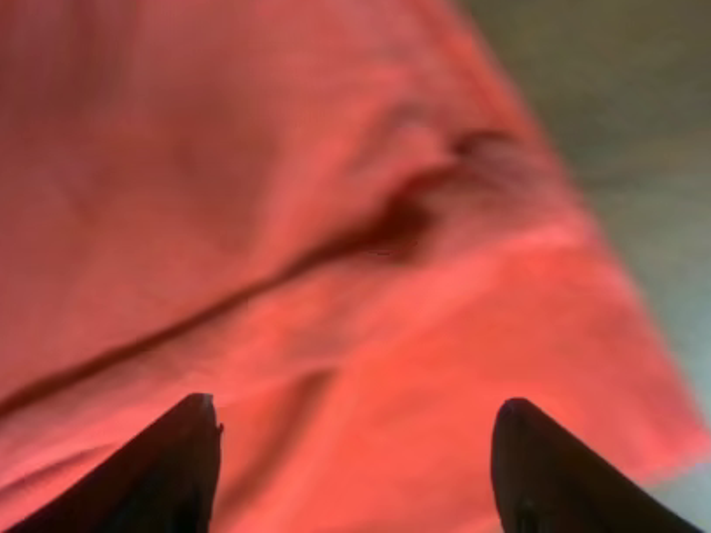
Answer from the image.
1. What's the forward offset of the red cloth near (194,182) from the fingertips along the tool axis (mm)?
158 millimeters.
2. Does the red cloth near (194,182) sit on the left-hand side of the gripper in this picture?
Yes.
